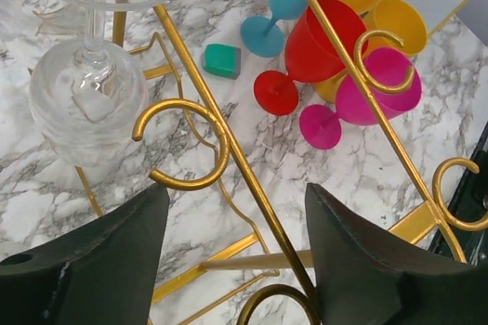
- the teal eraser depth (from camera): 0.52 metres
- estimated depth of the marble: 0.39 metres
- the teal eraser width, estimated: 0.05 metres
